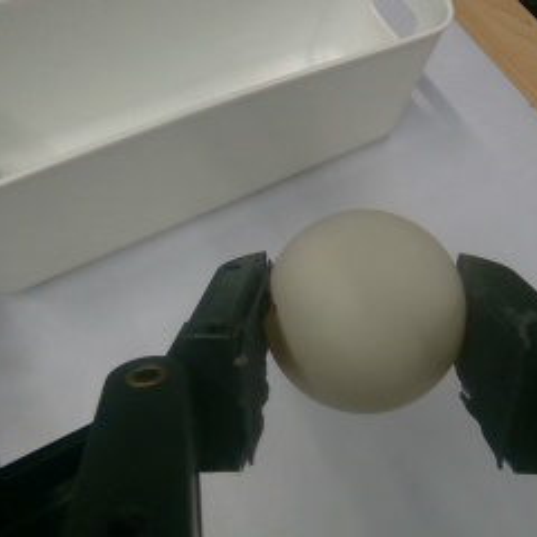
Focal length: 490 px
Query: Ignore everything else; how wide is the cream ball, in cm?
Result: 3.5 centimetres
